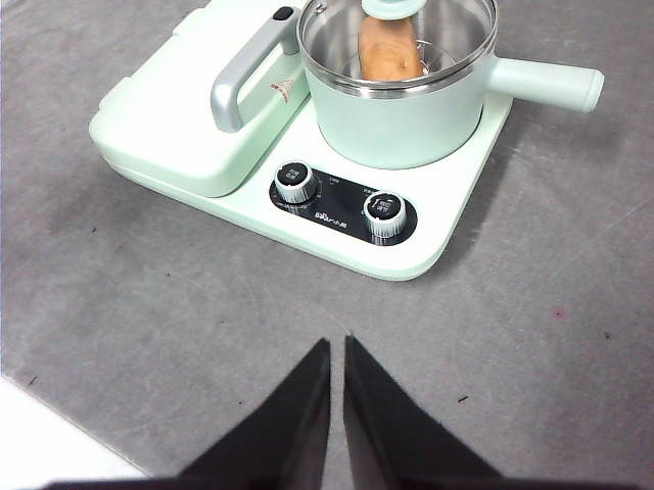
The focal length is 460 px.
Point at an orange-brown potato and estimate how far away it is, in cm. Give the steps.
Pixel: (389, 56)
Endpoints: (359, 48), (416, 48)
Span in pixels = 416 − 359 = 57 px
Real span ≈ 4.5 cm
Distance from the camera = focal length × real span ÷ span in pixels = 460 × 4.5 ÷ 57 = 36.3 cm
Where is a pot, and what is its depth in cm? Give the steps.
Pixel: (407, 123)
Endpoints: (309, 84), (602, 84)
Span in pixels = 602 − 309 = 293 px
Real span ≈ 21.9 cm
Distance from the camera = focal length × real span ÷ span in pixels = 460 × 21.9 ÷ 293 = 34.4 cm
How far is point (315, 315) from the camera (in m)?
0.40
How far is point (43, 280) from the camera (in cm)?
46.0
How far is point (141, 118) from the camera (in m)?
0.43
